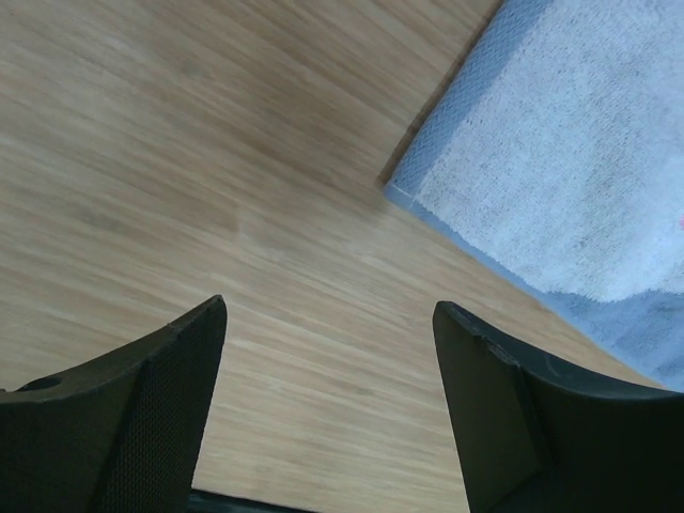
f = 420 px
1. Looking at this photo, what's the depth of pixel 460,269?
7.9 inches.
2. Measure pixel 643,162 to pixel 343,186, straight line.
5.2 inches.
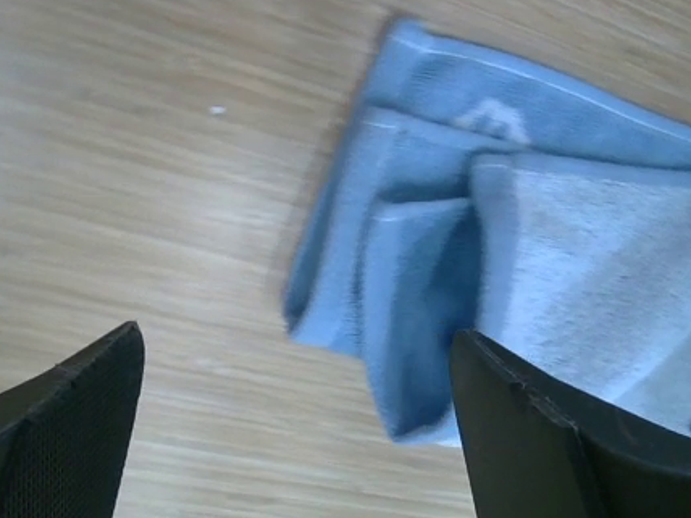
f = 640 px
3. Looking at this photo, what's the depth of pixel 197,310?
10.5 inches.
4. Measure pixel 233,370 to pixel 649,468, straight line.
9.2 inches.
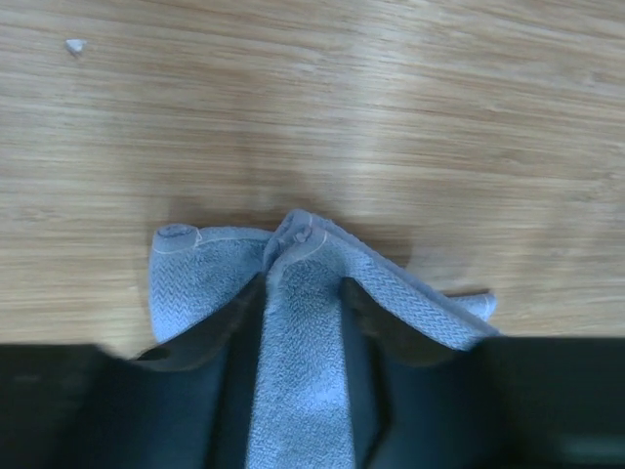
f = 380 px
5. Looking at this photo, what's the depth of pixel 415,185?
6.1 inches.
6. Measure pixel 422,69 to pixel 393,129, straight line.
0.8 inches.
